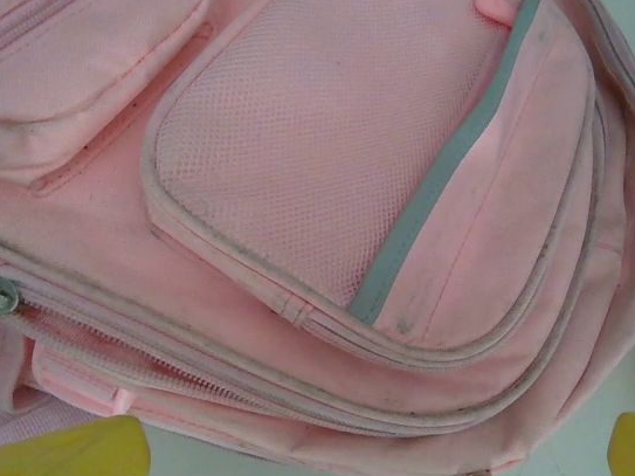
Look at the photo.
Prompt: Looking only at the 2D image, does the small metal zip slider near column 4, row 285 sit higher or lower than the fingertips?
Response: higher

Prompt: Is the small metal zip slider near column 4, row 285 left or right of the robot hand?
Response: left

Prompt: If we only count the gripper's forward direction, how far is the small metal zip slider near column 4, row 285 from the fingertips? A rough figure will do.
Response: 42 mm

